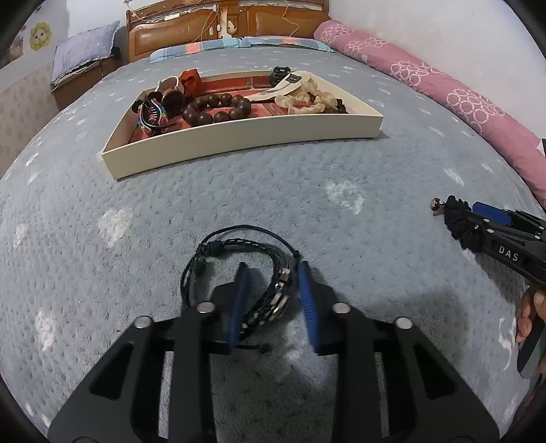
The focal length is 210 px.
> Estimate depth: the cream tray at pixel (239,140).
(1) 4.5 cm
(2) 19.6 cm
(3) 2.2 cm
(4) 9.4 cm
2
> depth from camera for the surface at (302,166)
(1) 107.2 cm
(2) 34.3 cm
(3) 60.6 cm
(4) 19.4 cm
4
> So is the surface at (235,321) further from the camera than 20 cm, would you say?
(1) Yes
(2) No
2
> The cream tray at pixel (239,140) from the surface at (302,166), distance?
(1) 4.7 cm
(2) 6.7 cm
2
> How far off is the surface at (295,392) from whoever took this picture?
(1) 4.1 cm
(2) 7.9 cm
2
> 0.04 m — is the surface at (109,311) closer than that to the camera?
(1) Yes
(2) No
2
